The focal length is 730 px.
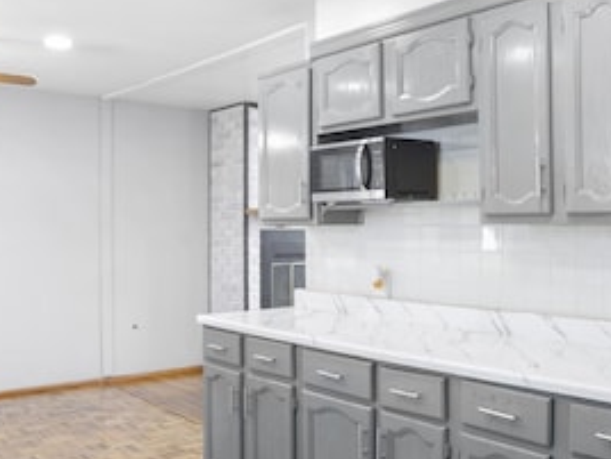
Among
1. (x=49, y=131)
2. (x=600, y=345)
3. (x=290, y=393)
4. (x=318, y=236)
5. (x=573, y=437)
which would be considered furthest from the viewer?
(x=49, y=131)

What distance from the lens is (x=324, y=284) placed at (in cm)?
390

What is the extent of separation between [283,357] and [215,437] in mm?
774

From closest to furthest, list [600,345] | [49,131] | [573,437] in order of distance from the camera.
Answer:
[573,437], [600,345], [49,131]

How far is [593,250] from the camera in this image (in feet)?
8.82

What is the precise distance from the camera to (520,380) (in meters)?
2.20

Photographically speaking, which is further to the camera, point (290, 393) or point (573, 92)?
point (290, 393)

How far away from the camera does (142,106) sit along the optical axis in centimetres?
675

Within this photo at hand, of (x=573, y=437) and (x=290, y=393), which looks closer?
(x=573, y=437)

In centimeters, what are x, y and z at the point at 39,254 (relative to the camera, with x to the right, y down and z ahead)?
(-222, 21, 624)

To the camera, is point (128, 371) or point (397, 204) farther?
point (128, 371)

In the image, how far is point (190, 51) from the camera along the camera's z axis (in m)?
5.01

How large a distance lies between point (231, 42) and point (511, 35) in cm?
255

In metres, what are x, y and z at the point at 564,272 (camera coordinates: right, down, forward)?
(1.00, 0.17, 2.79)

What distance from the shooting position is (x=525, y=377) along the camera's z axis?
2.18 meters

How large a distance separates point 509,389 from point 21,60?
14.2 feet

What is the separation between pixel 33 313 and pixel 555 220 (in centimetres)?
492

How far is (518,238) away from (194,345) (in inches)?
184

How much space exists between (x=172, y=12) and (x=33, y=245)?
2920 millimetres

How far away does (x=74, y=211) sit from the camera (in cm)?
640

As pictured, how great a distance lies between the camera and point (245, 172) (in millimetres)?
6718

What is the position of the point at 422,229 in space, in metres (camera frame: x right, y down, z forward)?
(0.55, 0.00, 3.39)

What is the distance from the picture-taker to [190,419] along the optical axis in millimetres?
5333
